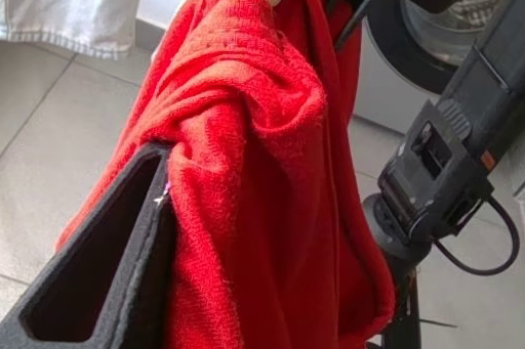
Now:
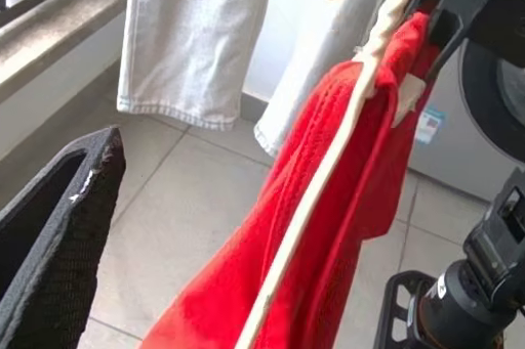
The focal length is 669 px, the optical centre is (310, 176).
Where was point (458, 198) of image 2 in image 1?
[367, 127]
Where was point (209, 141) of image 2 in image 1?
[100, 71]
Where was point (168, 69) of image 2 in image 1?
out of view
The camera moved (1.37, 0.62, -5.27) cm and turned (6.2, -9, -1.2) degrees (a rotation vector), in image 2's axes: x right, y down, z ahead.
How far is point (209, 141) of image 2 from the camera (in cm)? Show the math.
Same point in image 1: (100, 71)
Lens distortion: small
With the camera's turn undone = (100, 71) rotated by (-6.2, 9, 1.2) degrees = (214, 144)
Parallax in x = 214 - 209 = 5 px, too small to triangulate
Depth by eye ≈ 168.7 cm
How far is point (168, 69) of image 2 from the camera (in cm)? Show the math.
Same point in image 1: out of view, so can't triangulate
Depth by eye ≈ 100.7 cm
